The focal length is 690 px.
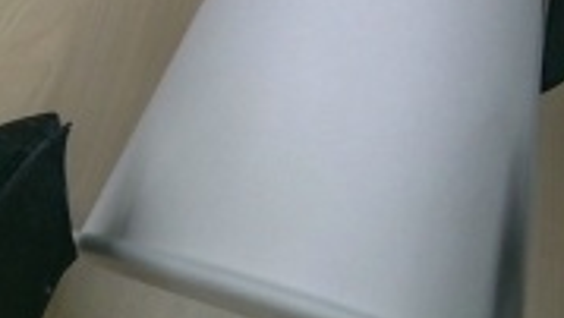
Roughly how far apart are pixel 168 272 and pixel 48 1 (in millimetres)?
228

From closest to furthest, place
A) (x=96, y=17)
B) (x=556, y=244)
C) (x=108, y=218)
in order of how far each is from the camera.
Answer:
(x=108, y=218), (x=556, y=244), (x=96, y=17)

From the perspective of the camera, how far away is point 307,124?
3.91 inches

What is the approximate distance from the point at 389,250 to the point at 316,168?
0.015 meters

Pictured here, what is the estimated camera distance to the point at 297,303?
0.296 feet

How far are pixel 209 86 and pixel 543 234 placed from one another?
14.4 centimetres

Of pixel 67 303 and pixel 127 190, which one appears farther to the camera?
pixel 67 303

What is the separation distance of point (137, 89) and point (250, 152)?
170 mm

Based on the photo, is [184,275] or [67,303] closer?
[184,275]

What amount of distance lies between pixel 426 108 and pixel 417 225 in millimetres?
18

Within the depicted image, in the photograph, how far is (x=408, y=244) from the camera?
0.095m

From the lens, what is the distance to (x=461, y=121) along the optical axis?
105 millimetres

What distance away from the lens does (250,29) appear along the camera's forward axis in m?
0.112

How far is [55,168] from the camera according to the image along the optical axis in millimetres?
89

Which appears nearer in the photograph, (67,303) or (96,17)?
(67,303)

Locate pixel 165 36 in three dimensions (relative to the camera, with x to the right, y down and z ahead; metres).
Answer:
(-0.047, -0.050, 0.271)

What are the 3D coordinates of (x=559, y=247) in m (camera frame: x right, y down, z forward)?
(0.083, 0.026, 0.210)

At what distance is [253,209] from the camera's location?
9.3 cm

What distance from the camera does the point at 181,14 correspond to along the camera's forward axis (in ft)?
0.912

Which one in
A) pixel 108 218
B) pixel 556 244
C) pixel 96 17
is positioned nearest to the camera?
pixel 108 218

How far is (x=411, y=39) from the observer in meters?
0.107

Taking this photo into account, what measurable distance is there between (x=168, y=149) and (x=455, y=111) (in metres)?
0.044

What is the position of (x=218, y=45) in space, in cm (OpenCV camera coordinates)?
(-1.1, -1.9, 11.4)
